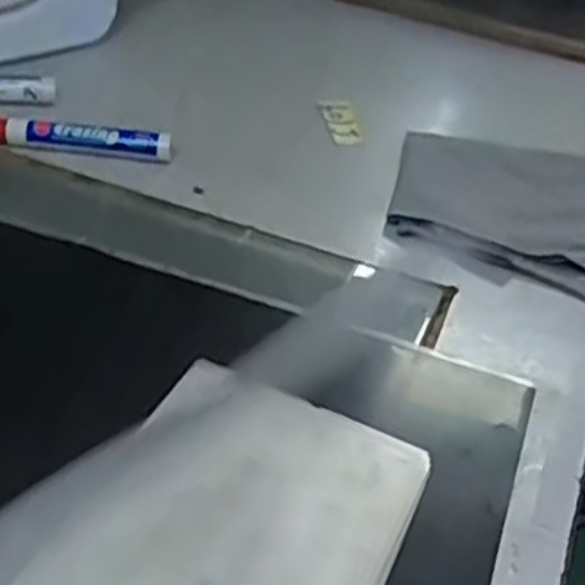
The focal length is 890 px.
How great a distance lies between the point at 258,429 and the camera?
36.3 centimetres

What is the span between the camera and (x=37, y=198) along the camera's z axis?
1.675ft

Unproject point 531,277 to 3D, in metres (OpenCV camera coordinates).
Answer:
(0.132, -0.008, 0.500)

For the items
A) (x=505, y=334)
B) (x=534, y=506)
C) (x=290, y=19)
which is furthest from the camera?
(x=290, y=19)

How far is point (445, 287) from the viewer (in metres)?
0.489

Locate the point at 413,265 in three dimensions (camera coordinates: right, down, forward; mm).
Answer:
(66, -15, 495)

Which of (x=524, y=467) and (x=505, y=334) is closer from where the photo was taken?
(x=524, y=467)

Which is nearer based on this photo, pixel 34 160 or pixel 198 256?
pixel 198 256

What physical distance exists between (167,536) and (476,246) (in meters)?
0.269

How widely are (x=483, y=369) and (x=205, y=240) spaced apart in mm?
165

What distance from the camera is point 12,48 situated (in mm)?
613

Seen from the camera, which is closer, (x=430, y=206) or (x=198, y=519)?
(x=198, y=519)

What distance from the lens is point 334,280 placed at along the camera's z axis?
47.5 centimetres

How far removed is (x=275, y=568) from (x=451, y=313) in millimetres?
188

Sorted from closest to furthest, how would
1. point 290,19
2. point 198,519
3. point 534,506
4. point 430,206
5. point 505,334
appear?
point 198,519 < point 534,506 < point 505,334 < point 430,206 < point 290,19

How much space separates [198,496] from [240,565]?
32mm

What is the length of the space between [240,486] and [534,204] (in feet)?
0.990

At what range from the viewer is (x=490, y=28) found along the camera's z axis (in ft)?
2.687

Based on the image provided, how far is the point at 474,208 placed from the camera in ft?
1.750

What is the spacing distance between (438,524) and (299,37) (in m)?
0.518

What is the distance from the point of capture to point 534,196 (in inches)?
22.26

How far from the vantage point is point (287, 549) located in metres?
0.327

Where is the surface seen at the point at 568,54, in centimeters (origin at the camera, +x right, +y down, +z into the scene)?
(23.2, -19.9, 77.9)
